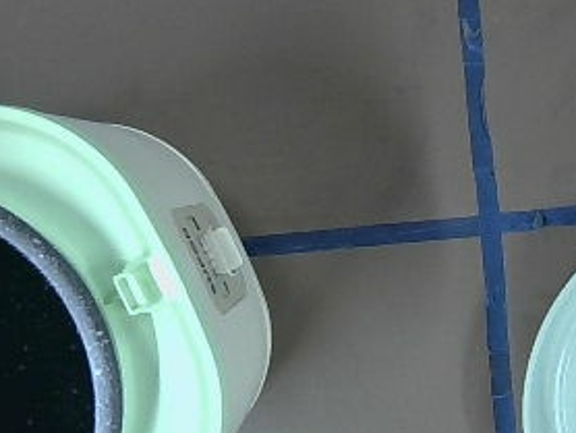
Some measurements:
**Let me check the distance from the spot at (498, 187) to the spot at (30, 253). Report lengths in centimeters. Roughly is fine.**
23 cm

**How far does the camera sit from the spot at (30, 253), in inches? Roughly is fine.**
12 in

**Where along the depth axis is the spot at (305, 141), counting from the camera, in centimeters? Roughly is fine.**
47 cm

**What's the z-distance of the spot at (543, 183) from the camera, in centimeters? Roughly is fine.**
45 cm

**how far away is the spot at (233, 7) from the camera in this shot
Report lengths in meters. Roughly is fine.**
0.47 m

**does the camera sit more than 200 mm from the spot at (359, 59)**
yep

